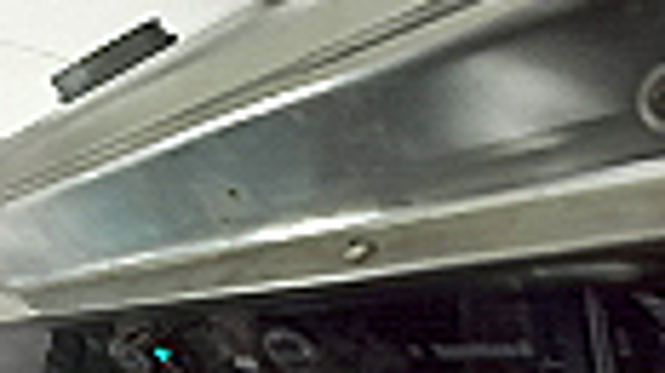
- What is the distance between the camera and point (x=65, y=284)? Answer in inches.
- 9.3 inches, roughly.
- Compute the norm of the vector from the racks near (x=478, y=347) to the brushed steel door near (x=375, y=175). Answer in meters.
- Just about 0.053 meters.
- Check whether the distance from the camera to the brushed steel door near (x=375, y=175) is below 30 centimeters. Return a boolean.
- True
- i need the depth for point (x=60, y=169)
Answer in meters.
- Its depth is about 0.214 meters.
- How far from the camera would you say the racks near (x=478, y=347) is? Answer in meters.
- The depth is 0.128 meters.
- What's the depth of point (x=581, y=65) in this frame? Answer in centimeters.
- I'd estimate 10.7 centimeters.
